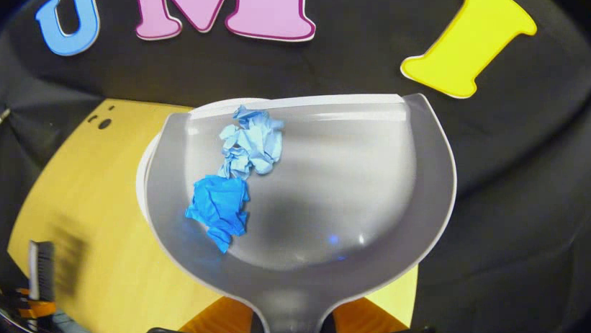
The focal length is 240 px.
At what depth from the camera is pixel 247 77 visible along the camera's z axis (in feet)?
1.40

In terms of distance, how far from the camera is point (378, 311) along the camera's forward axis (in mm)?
82

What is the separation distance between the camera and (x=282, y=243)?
130 millimetres

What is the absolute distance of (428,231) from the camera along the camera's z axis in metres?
0.10

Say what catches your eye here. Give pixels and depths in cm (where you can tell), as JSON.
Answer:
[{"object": "dustpan", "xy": [329, 204], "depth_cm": 13.5}, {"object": "counter", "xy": [91, 233]}]

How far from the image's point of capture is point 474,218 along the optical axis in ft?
1.70

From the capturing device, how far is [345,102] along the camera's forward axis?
14.4 cm

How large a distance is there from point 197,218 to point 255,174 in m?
0.05

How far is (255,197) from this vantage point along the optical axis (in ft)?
0.47

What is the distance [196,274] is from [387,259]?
0.334 ft

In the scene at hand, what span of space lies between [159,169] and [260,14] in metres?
0.31

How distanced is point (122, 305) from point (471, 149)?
0.86 metres

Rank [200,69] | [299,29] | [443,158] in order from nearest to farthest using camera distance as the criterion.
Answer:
1. [443,158]
2. [299,29]
3. [200,69]

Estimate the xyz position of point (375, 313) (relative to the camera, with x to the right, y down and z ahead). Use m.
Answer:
(0.038, 0.075, 0.079)

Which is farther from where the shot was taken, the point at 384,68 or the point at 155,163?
the point at 384,68

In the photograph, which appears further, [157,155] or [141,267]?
[141,267]

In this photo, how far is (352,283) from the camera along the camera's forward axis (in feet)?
0.33

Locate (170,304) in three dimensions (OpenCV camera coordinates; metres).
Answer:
(-0.215, 0.266, 0.283)
